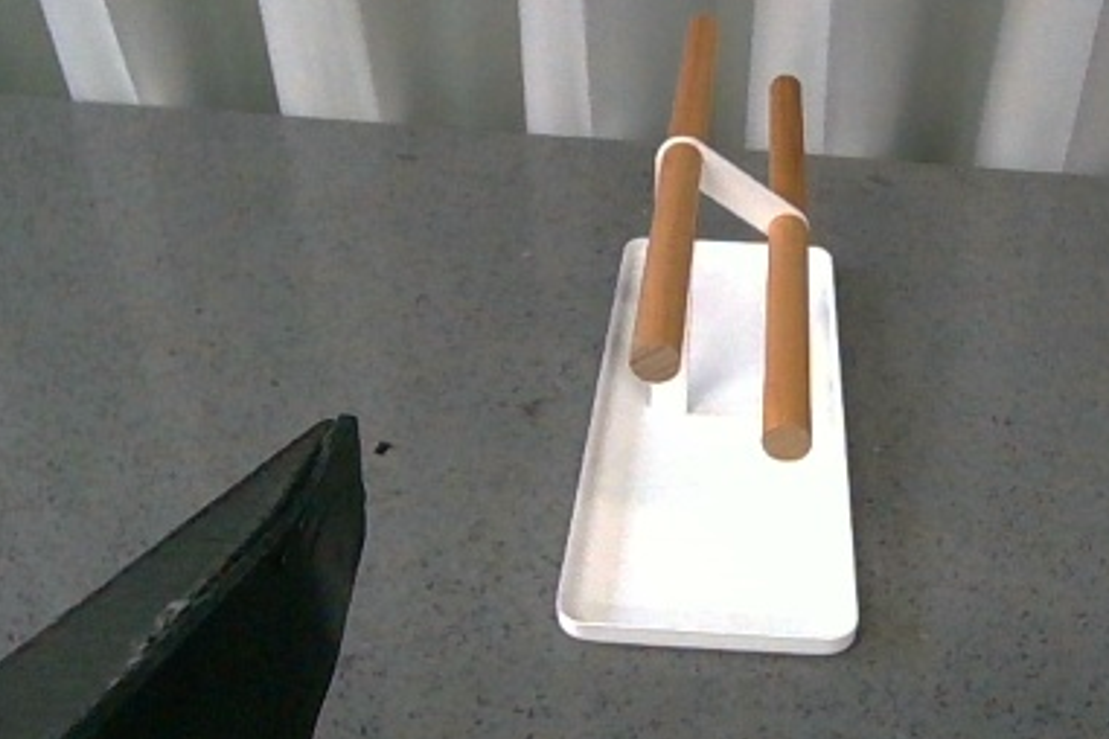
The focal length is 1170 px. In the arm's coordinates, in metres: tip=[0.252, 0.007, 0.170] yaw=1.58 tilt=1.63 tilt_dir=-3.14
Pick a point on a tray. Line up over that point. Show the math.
Tray: at (708, 513)
Going straight down, the gripper lands: below the image
Gap right in the image ~ -0.004 m
Gap up in the image ~ 0.275 m
Image right, in the arm's axes = (cos(yaw), sin(yaw)) = (cos(1.58), sin(1.58)) = (-0.009, 1.000)
Image up, in the arm's axes = (-sin(yaw), cos(yaw)) = (-1.000, -0.009)
Move = gap right * image right + gap up * image up = -0.004 * (-0.009, 1.000) + 0.275 * (-1.000, -0.009) = (-0.275, -0.006) m
Target = tip + move = (0.252, 0.007) + (-0.275, -0.006) = (-0.023, 0.001) m
Distance to move = sqrt((-0.275)**2 + (-0.006)**2) = 0.275 m
Lined up before moving (within 0.02 m)? 0.275 >= 0.02, so no
